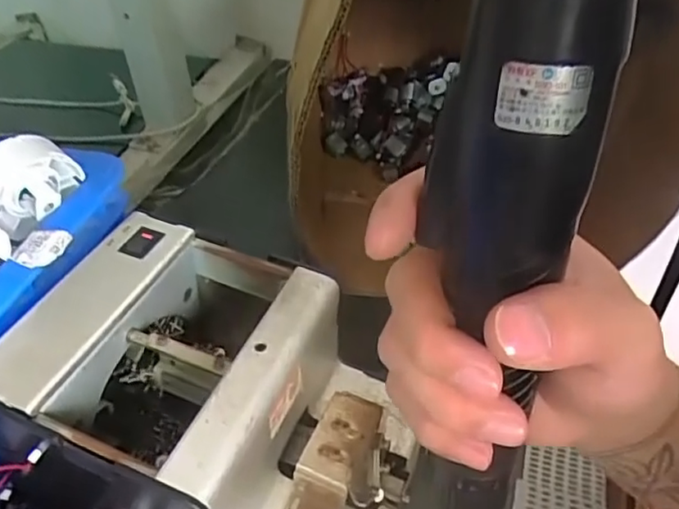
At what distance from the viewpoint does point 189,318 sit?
0.339m

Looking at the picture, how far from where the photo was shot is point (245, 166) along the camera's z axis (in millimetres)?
640

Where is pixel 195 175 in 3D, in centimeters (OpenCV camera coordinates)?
(-13.8, -7.5, 58.3)

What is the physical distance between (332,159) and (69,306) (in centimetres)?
35.4

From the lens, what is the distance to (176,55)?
58.1 cm

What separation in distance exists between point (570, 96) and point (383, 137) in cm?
44.6

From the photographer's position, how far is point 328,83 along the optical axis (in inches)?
25.77

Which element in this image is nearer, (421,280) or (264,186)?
(421,280)

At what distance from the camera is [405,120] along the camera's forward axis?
57.7cm

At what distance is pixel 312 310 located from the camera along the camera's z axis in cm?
28.3

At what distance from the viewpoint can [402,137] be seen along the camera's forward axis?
59.2cm

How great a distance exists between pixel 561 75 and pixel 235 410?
0.172 m

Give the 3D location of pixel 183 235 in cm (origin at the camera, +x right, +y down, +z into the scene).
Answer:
(-8.0, -1.0, 31.1)

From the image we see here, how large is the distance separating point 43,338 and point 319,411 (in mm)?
138

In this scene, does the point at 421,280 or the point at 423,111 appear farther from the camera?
the point at 423,111

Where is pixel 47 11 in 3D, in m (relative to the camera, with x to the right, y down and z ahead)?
(-0.388, -0.324, 0.808)

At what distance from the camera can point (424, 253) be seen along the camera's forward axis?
188mm

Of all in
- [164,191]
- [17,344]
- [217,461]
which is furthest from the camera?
[164,191]

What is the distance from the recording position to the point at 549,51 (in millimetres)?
150

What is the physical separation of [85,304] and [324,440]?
0.129 metres

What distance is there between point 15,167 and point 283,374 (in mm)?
185

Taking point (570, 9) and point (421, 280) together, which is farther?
point (421, 280)

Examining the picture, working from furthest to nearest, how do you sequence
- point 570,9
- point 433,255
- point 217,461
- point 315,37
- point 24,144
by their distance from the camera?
1. point 315,37
2. point 24,144
3. point 217,461
4. point 433,255
5. point 570,9
